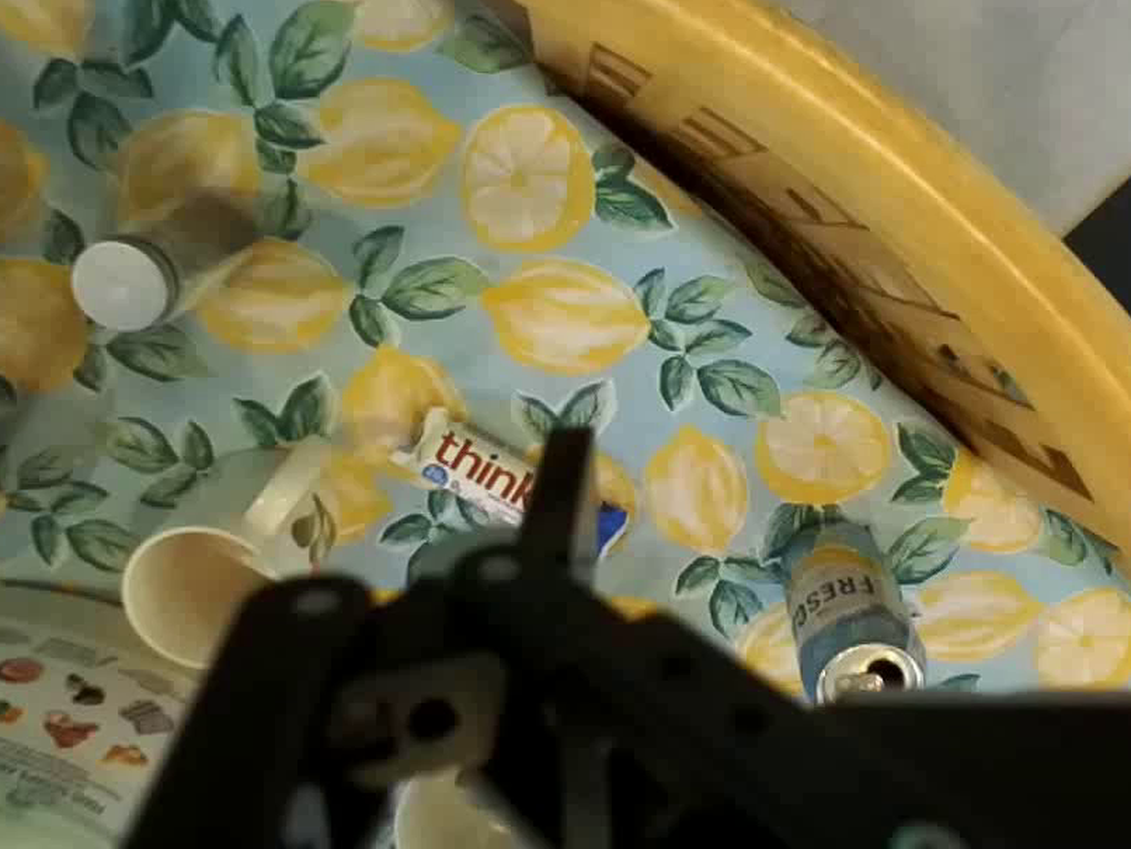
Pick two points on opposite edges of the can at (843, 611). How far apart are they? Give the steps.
Real size ≈ 6.1 cm
Opposite edges: (790, 622), (903, 599)
Size in the image = √((903 - 790)² + (622 - 599)²) = 115 px
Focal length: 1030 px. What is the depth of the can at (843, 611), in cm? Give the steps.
Distance from the camera = focal length · real size / size in the image = 1030 · 6.1 / 115 = 54.6 cm
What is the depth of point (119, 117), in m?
0.54
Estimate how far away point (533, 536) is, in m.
0.13
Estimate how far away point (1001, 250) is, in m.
0.37
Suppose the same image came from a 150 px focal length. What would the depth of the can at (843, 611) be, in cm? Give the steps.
Distance from the camera = focal length · real size / size in the image = 150 · 6.1 / 115 = 8.0 cm
